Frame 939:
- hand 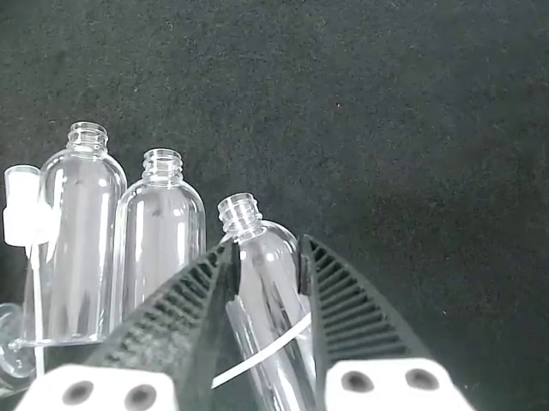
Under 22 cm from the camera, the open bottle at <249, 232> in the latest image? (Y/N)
Y.

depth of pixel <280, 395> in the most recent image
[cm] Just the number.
15.1

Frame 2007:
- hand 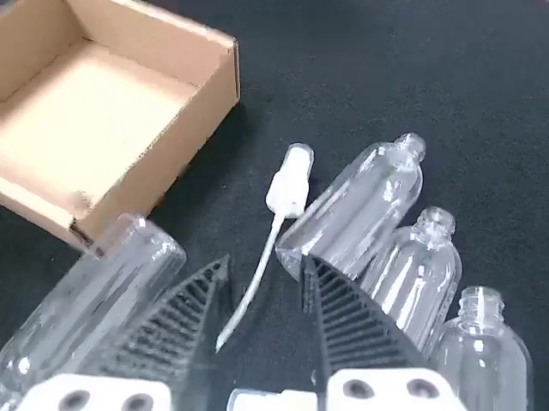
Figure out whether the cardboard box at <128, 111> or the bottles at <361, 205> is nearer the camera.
bottles

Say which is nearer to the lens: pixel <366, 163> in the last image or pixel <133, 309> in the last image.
pixel <133, 309> in the last image

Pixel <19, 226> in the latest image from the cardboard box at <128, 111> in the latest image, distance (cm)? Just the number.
9.9

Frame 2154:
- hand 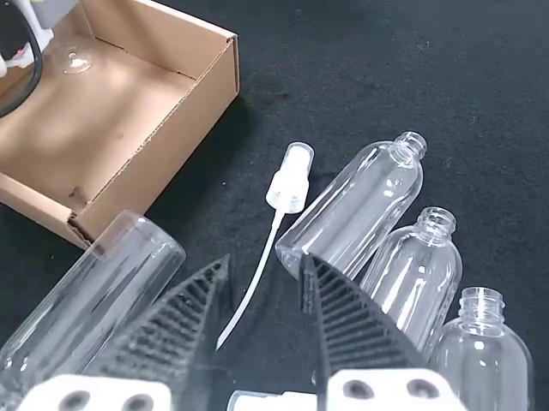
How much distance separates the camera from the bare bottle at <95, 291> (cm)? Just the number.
17.5

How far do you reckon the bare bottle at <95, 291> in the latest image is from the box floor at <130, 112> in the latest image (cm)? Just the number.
13.5

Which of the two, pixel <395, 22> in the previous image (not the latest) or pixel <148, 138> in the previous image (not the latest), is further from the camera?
pixel <395, 22> in the previous image (not the latest)

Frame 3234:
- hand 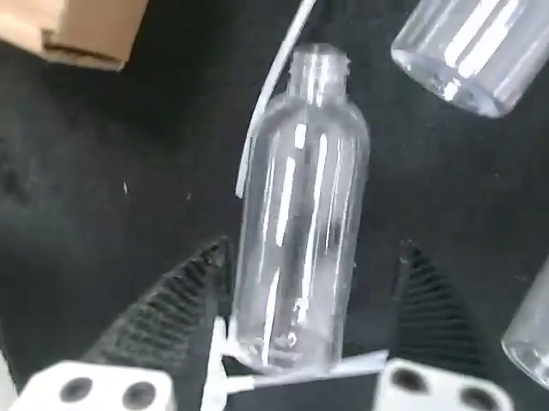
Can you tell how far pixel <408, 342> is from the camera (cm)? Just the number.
8.8

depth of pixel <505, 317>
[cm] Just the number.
16.8

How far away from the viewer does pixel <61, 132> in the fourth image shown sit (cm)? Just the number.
16.7

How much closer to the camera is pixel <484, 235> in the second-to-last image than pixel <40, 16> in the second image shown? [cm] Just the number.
4.9

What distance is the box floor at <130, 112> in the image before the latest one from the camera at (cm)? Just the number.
26.4

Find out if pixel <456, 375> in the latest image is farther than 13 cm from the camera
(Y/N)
N.

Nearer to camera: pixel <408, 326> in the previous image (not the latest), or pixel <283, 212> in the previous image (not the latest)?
pixel <408, 326> in the previous image (not the latest)

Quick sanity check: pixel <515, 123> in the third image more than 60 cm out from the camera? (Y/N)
N.

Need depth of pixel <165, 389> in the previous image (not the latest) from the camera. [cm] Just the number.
7.2

